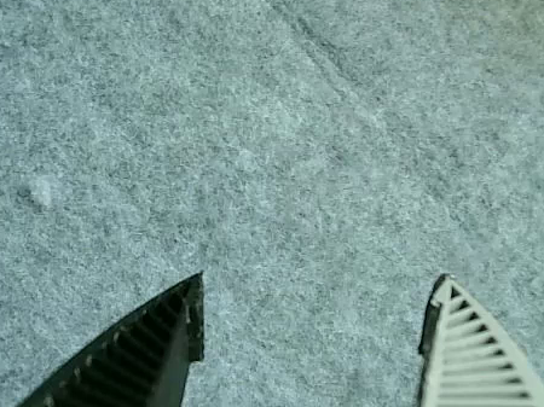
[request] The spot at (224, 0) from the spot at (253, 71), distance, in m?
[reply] 0.029 meters
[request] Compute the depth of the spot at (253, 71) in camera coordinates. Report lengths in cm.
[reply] 21.5 centimeters
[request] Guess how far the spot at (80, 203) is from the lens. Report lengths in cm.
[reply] 20.1 centimeters
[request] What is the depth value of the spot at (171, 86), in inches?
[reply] 8.2 inches
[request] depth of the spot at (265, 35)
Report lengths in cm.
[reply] 21.6 centimeters
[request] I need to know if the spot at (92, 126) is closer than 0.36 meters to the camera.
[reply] yep
